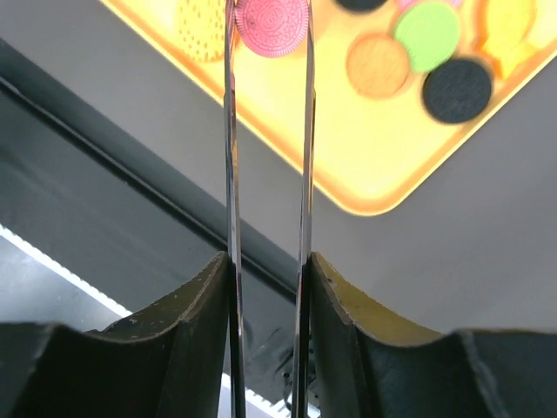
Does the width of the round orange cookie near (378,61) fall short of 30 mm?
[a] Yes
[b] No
b
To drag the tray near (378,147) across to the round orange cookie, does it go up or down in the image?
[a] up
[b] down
a
